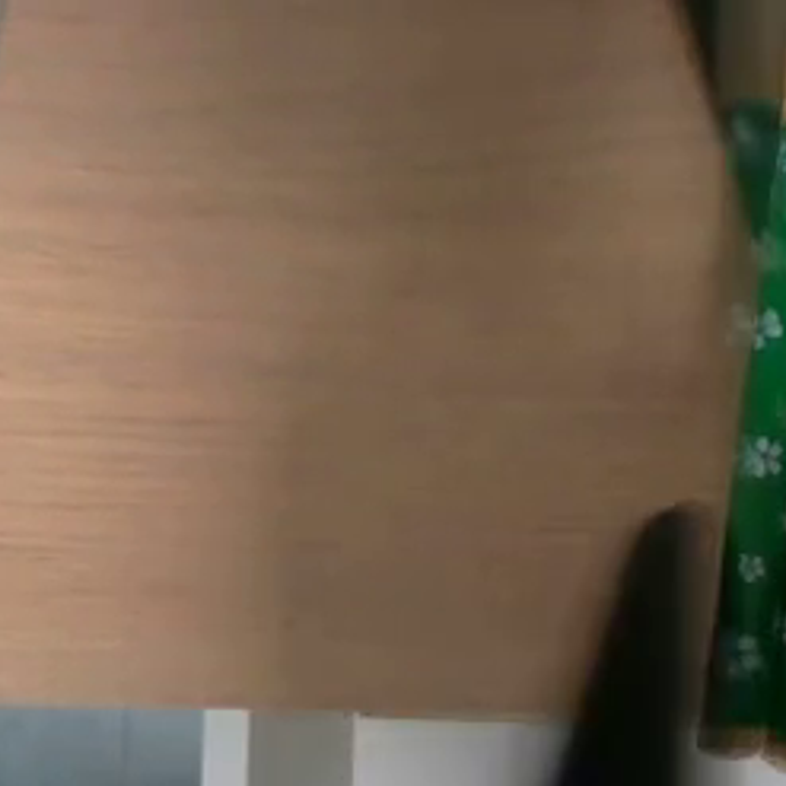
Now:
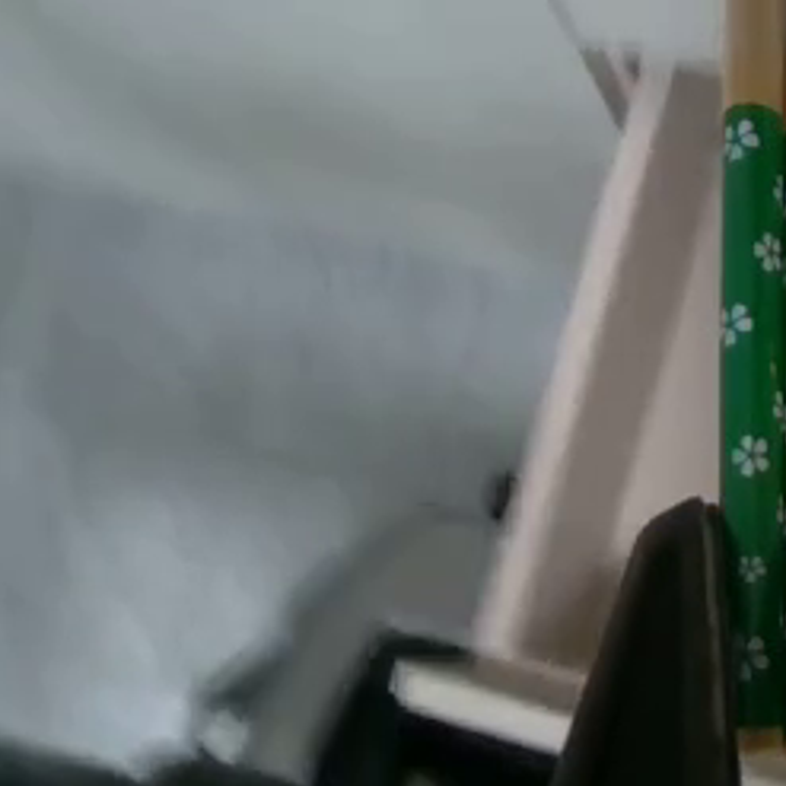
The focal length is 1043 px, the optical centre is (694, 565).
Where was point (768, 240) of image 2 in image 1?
moved
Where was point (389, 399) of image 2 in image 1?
[43, 773]
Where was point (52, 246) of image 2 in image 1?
out of view
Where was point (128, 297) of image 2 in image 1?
out of view
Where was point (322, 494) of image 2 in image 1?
out of view
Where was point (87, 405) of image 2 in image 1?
out of view
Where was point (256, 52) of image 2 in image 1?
out of view
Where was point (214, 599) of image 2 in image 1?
out of view
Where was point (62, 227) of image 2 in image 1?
out of view
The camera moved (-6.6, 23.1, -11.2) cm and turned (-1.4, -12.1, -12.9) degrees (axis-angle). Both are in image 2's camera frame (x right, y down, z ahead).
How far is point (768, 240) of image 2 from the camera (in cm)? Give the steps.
In image 1: it moved, so can't triangulate
Depth ≈ 15.0 cm
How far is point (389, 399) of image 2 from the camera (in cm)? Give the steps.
In image 1: (43, 773)
Lens distortion: small
Without the rotation = (43, 773) rotated by (1.4, 12.1, 12.9) degrees = (294, 616)
Parallax in y = 616 − 399 = 217 px
Pixels from centre = 616 − 565 = 51 px
Depth = (focal length × move down − pixels from centre × move ahead) / parallax = (1043 × 23.1 − 51 × (-11.2)) / 217 = (24093.3 − (-571.2)) / 217 = 24664.5 / 217 = 113.7 cm
